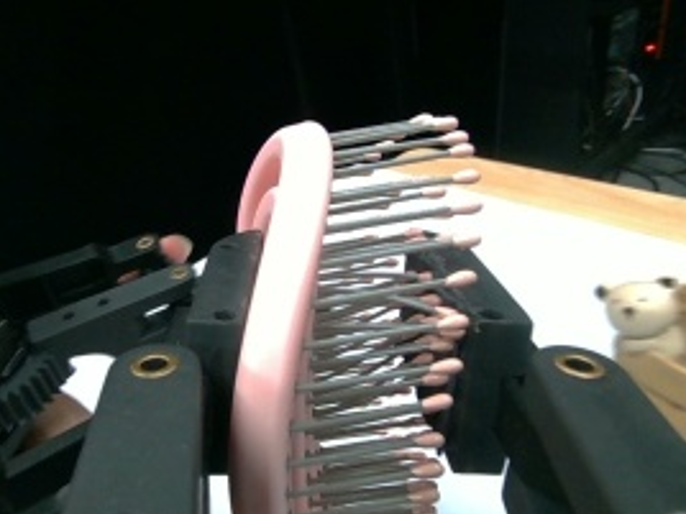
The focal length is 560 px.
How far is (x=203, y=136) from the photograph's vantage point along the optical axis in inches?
49.55

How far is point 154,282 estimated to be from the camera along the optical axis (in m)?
0.15

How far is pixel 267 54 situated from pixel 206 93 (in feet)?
0.65

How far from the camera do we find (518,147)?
1.58m

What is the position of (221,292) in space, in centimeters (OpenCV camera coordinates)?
(-1.9, 0.5, 8.4)

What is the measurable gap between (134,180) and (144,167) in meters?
0.04

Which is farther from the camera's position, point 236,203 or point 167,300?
point 236,203

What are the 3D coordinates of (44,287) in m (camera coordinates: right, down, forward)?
(-0.087, 0.009, 0.155)

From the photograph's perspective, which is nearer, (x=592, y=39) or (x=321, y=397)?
(x=321, y=397)

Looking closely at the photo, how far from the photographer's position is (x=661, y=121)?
1918 millimetres

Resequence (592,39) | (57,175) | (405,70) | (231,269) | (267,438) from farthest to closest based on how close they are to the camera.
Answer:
(592,39) > (405,70) > (57,175) > (231,269) > (267,438)

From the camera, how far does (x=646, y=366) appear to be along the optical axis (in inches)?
10.21

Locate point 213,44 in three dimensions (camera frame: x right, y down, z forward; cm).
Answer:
(-28.6, -46.9, 120.9)

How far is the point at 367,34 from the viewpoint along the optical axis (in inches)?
59.78

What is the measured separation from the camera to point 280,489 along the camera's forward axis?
7.3cm

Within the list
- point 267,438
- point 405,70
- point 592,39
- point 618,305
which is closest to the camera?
point 267,438

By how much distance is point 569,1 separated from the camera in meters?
1.44

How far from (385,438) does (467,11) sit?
1.49 meters

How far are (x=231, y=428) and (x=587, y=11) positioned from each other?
168.2cm

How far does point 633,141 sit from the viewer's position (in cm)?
187.0

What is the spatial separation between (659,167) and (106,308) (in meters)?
2.03

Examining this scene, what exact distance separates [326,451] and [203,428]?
0.03m

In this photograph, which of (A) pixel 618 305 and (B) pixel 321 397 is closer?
(B) pixel 321 397
